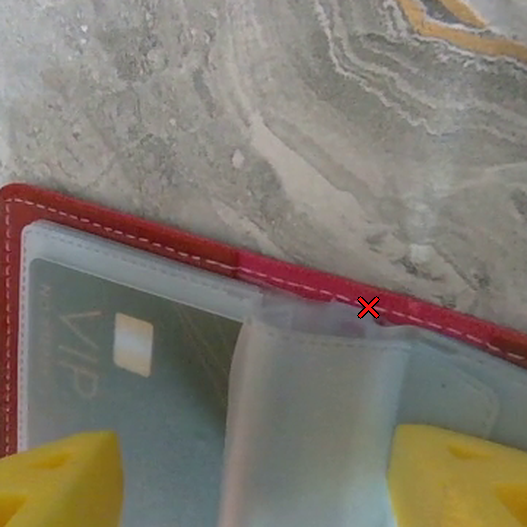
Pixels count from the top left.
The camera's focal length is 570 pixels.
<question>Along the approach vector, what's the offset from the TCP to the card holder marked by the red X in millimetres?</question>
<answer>9 mm</answer>
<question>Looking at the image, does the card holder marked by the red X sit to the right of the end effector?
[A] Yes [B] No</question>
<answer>[A]</answer>
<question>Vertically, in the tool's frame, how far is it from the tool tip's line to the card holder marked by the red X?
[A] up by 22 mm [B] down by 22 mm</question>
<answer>[A]</answer>
